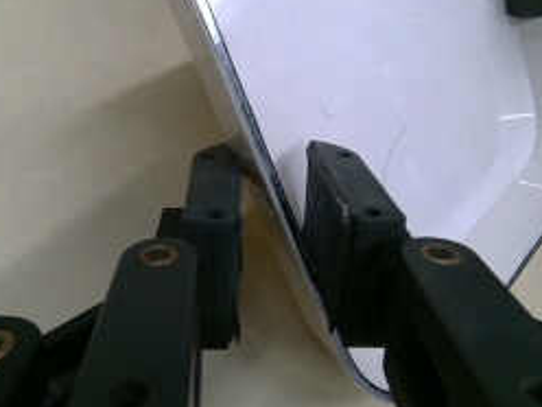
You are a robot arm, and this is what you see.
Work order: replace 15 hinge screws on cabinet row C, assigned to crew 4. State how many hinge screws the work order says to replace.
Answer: The work order says to replace 15 hinge screws.
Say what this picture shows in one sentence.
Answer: A black two-fingered gripper has its jaws on either side of the wall of a white, dark-rimmed tray or dish.
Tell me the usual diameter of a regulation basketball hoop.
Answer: 18 inches (about 46 cm).
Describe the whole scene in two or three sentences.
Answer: Two black gripper fingers reach up from the bottom of the view, one on each side of a shallow white container's dark-edged wall. The container rests on a pale beige surface, with a shadow falling to its left. Part of a black object shows in the top right corner.
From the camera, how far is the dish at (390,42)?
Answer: Approximately 0.128 m.
